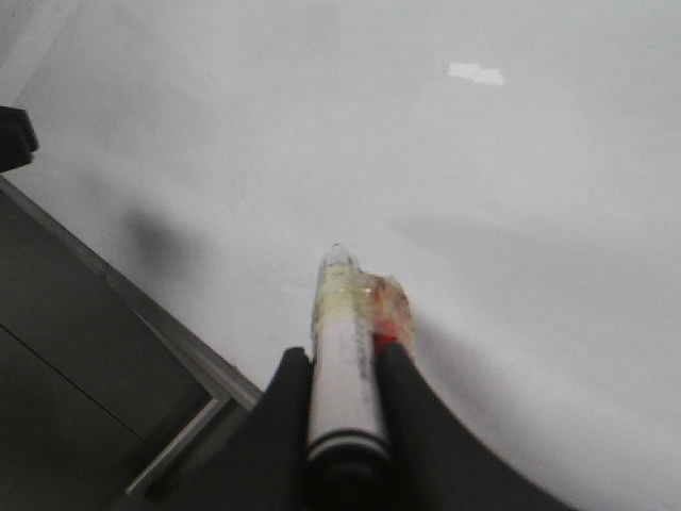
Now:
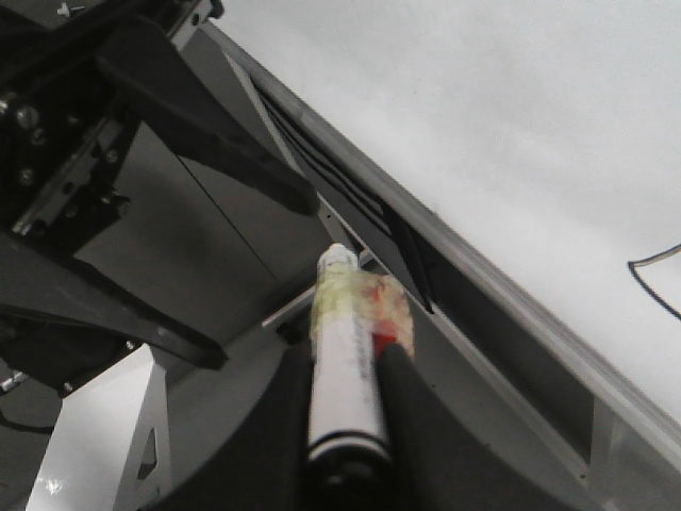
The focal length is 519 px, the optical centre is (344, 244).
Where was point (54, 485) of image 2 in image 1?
out of view
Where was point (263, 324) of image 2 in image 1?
[127, 491]
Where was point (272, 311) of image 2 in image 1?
[136, 473]
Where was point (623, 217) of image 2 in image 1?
hidden
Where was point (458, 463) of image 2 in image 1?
on the gripper
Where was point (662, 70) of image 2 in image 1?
[363, 232]
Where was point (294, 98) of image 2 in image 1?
[94, 260]
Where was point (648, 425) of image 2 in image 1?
out of view
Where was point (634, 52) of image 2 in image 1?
[342, 218]
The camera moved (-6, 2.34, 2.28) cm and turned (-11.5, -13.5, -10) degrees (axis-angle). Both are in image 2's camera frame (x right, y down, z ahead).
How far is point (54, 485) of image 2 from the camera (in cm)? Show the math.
Match in image 1: out of view, so can't triangulate
Estimated depth ≈ 50.5 cm
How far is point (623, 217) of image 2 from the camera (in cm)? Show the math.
Match in image 1: hidden, so can't triangulate
Estimated depth ≈ 24.9 cm
